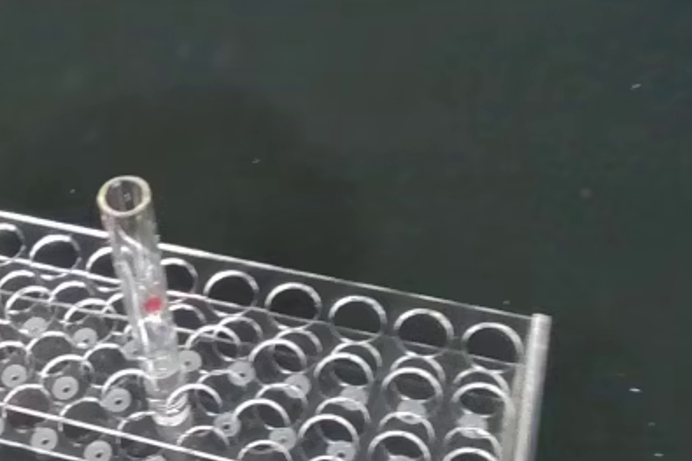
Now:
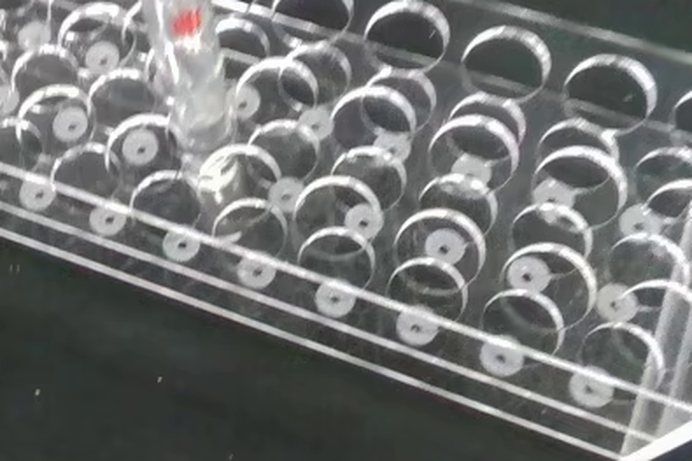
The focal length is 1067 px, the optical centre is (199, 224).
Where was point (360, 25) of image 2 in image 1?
[262, 300]
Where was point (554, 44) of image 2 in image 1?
[386, 304]
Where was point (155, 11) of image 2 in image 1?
[131, 299]
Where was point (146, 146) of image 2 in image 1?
[121, 399]
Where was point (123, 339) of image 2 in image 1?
out of view
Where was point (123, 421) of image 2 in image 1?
out of view
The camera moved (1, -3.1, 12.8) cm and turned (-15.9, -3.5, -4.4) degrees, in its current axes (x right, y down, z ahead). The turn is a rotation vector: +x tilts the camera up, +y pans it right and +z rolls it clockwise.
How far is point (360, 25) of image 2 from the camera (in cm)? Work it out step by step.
In image 1: (262, 300)
Lens distortion: small
Without the rotation = (262, 300) rotated by (15.9, 3.5, 4.4) degrees = (335, 8)
Shift in x = 335 - 360 = -25 px
Pixels from centre = 335 - 199 = 136 px
Depth = (focal length * move right - pixels from centre * move ahead) / shift = (1067 * 1 - 136 * 12.8) / (-25) = (1067 - 1740.8) / (-25) = -673.8 / (-25) = 27.0 cm
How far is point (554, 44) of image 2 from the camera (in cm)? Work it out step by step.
In image 1: (386, 304)
Lens distortion: small
Without the rotation = (386, 304) rotated by (15.9, 3.5, 4.4) degrees = (463, 21)
Shift in x = 463 - 554 = -91 px
Pixels from centre = 463 - 199 = 264 px
Depth = (focal length * move right - pixels from centre * move ahead) / shift = (1067 * 1 - 264 * 12.8) / (-91) = (1067 - 3379.2) / (-91) = -2312.2 / (-91) = 25.4 cm
